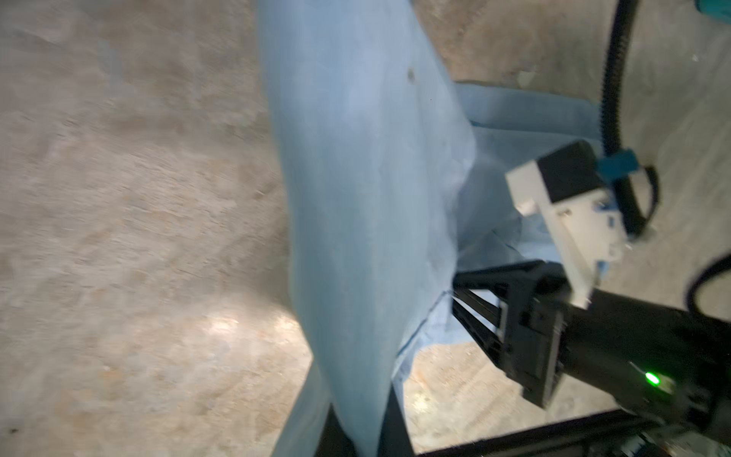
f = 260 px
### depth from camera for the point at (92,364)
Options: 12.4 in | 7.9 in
7.9 in

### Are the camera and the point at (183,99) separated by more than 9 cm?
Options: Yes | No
Yes

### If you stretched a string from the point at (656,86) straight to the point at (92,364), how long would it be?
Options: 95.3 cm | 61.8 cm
61.8 cm

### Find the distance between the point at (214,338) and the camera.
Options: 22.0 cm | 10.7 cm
22.0 cm

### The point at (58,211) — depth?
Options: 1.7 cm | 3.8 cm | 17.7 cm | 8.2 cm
17.7 cm

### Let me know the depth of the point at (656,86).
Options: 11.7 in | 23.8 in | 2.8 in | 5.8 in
11.7 in

